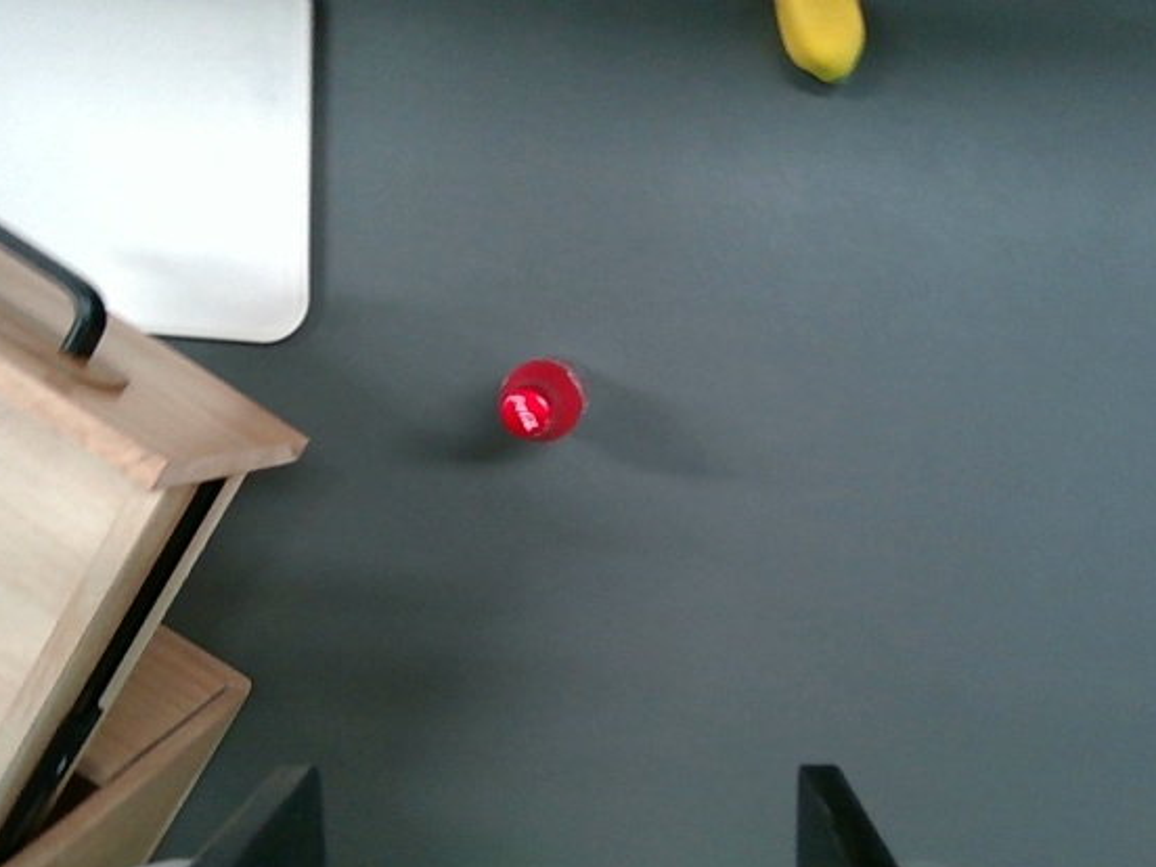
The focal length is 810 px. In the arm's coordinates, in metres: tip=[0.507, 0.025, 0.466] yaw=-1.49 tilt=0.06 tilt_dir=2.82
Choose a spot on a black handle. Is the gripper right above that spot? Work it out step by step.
Black handle: at (86, 325)
Spot straight below the gripper: (607, 457)
Offset right in the picture ≈ -0.224 m
Offset up in the picture ≈ 0.099 m
Picture right, in the arm's axes = (cos(yaw), sin(yaw)) = (cos(-1.49), sin(-1.49)) = (0.081, -0.997)
Picture up, in the arm's axes = (-sin(yaw), cos(yaw)) = (0.997, 0.081)
Move = offset right · picture right + offset up · picture up = -0.224 · (0.081, -0.997) + 0.099 · (0.997, 0.081) = (0.081, 0.231) m
Target = tip + move = (0.507, 0.025) + (0.081, 0.231) = (0.588, 0.256) m
Length of the move = √(0.081² + 0.231²) = 0.245 m
Lined up (within 0.02 m)? 0.245 ≥ 0.02, so no
